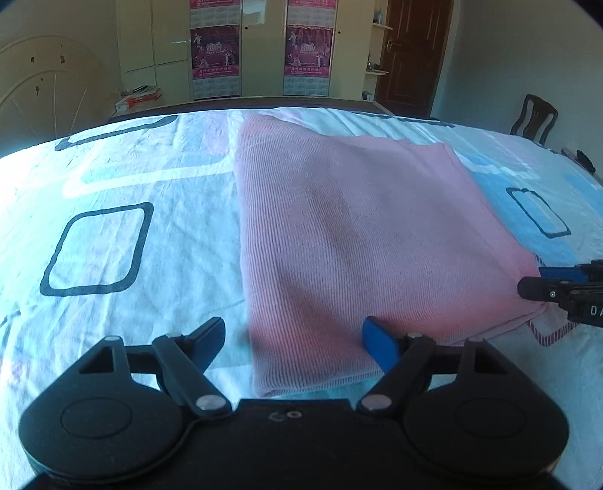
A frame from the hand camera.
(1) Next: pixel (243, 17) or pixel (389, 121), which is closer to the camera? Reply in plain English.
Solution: Looks like pixel (389, 121).
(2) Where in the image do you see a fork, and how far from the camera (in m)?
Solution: I can't spot any fork.
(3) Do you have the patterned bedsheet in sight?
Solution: Yes.
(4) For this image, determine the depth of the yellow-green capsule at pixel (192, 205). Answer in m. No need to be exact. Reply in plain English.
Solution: No yellow-green capsule in view, so I can't say.
